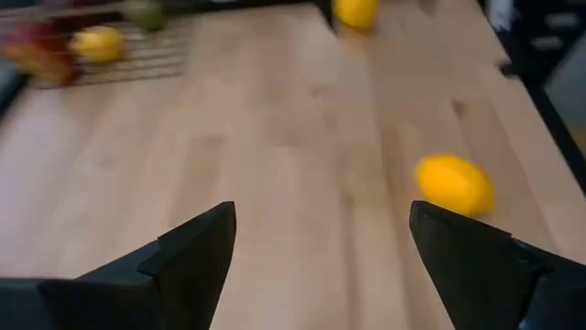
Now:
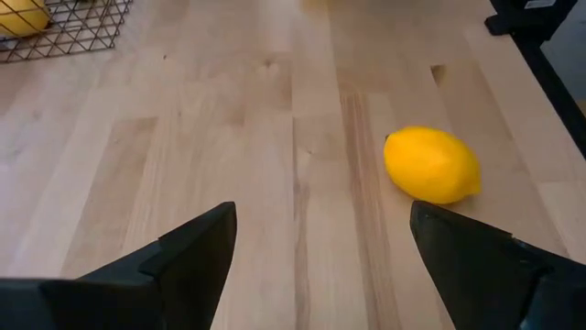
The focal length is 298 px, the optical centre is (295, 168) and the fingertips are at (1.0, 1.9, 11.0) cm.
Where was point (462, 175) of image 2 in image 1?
[479, 195]
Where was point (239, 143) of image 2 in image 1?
[294, 161]
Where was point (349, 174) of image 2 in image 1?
[387, 190]
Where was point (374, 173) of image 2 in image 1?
[406, 190]
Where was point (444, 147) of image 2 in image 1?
[466, 173]
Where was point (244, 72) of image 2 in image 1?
[294, 101]
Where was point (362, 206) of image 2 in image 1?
[398, 217]
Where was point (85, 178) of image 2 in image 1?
[168, 185]
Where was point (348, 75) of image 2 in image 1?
[383, 107]
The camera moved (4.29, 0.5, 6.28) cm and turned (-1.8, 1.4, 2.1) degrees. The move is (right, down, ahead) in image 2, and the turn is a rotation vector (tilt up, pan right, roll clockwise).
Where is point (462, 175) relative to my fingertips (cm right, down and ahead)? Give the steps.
Match in image 1: (479, 195)
Lens distortion: small
Without the rotation = (479, 195) rotated by (1.8, -1.4, -2.1) degrees = (469, 179)
Disparity in x = 469 - 462 = 7 px, too small to triangulate
Estimated depth ≈ 19.2 cm
Right of the camera = (x - centre x) * depth / focal length = (462 - 295) * 19.2 / 298 = 10.8 cm
Down from the camera = (y - centre y) * depth / focal length = (175 - 168) * 19.2 / 298 = 0.5 cm
From the fingertips = (right, down, depth) - fingertips = (10.8, 0.5, 19.2) - (1.0, 1.9, 11.0) = (9.8, -1.4, 8.2) cm
Between the fingers? no
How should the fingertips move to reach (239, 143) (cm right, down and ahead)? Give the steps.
Match in image 1: (294, 161)
Lens distortion: small
Without the rotation = (294, 161) rotated by (1.8, -1.4, -2.1) degrees = (286, 152)
Disparity in x = 286 - 239 = 47 px
Pixels from centre = 286 - 295 = -9 px
Depth = (focal length * move right - pixels from centre * move ahead) / disparity = (298 * 4.29 - (-9) * 6.28) / 47 = (1278.42 - (-56.52)) / 47 = 1334.94 / 47 = 28.4 cm
Right of the camera = (x - centre x) * depth / focal length = (239 - 295) * 28.4 / 298 = -5.3 cm
Down from the camera = (y - centre y) * depth / focal length = (143 - 168) * 28.4 / 298 = -2.4 cm
From the fingertips = (right, down, depth) - fingertips = (-5.3, -2.4, 28.4) - (1.0, 1.9, 11.0) = (-6.3, -4.3, 17.4) cm
Between the fingers? no
